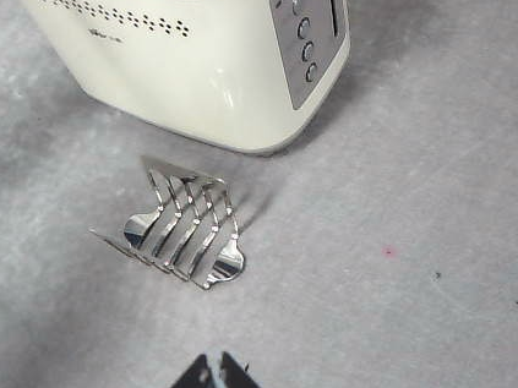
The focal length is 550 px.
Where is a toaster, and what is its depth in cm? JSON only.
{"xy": [224, 58], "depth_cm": 35.8}
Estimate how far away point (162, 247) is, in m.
0.456
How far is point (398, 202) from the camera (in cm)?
41.5
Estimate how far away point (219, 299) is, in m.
0.422
